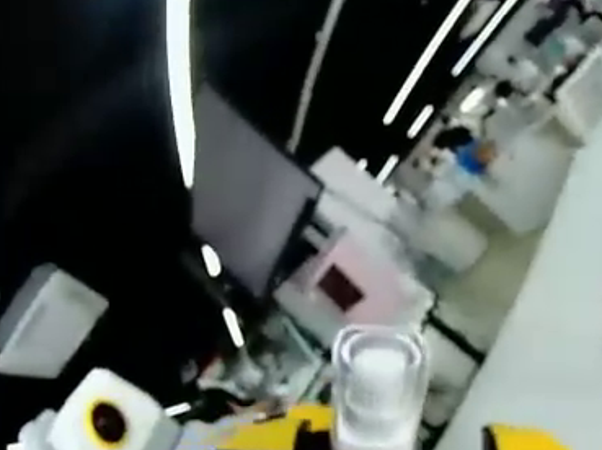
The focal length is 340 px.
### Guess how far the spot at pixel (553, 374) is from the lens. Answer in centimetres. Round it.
33 centimetres

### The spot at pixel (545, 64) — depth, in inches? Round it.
140 inches

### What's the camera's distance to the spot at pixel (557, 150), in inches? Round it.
81 inches

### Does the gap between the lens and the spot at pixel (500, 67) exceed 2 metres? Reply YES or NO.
YES

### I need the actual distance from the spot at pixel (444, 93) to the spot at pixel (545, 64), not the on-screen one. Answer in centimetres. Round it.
160 centimetres

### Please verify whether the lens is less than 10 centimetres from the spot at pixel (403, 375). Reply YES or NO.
YES

